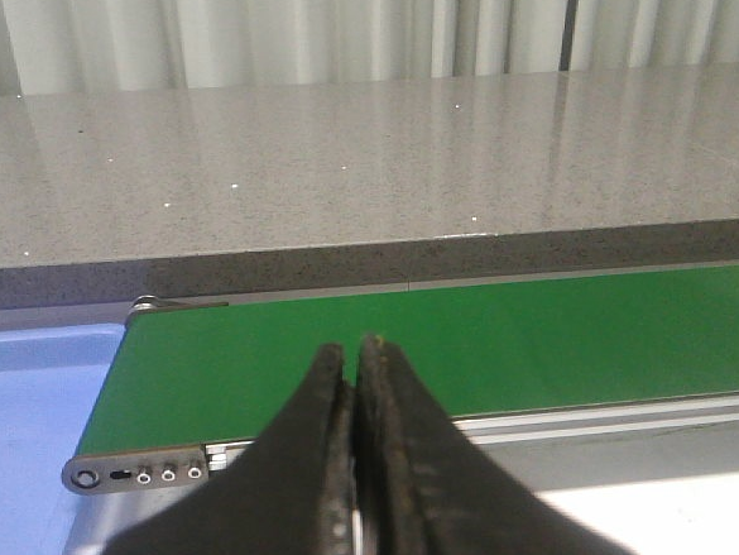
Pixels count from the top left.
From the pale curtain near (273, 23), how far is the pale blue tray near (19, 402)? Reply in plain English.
Close to 79.1 cm.

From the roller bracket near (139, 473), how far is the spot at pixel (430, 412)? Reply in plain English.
Close to 32.0 cm.

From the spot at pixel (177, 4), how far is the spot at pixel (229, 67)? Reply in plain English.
Close to 13.0 cm.

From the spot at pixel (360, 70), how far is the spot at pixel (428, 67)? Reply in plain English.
Close to 12.5 cm.

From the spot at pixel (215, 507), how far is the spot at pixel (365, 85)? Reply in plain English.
Close to 109.1 cm.

